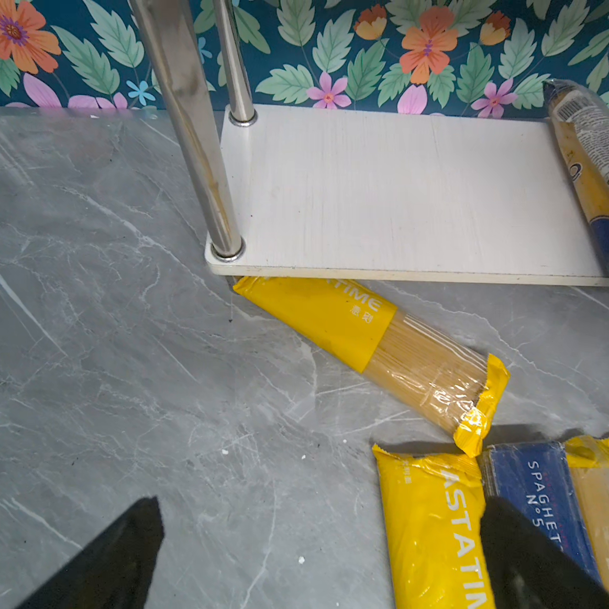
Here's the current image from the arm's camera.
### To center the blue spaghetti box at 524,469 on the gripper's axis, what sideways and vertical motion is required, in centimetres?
16.9 right; 14.9 down

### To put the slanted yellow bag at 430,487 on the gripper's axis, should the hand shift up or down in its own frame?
down

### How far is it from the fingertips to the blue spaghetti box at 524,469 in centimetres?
26.7

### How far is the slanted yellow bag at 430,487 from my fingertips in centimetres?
22.8

